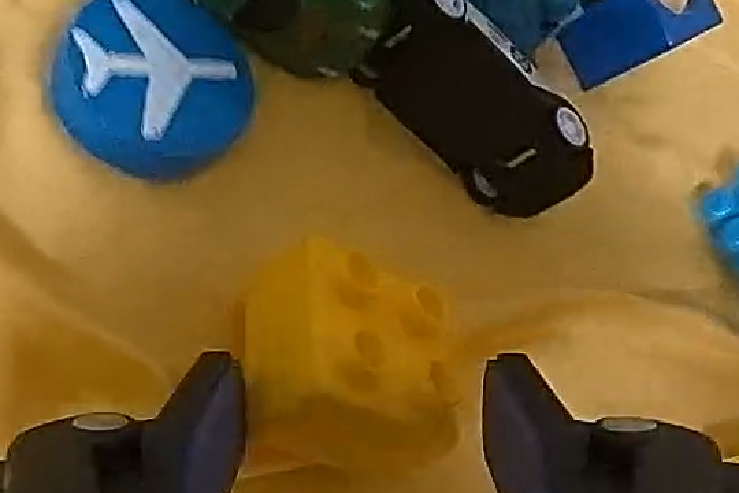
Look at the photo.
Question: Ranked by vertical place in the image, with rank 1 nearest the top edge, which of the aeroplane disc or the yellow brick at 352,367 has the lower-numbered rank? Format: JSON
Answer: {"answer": "the aeroplane disc"}

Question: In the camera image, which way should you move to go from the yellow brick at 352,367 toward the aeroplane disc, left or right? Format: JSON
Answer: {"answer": "left"}

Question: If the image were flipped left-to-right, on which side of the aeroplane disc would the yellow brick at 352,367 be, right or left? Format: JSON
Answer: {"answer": "left"}

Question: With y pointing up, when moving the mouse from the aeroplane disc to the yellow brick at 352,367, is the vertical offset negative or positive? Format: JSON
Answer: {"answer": "negative"}

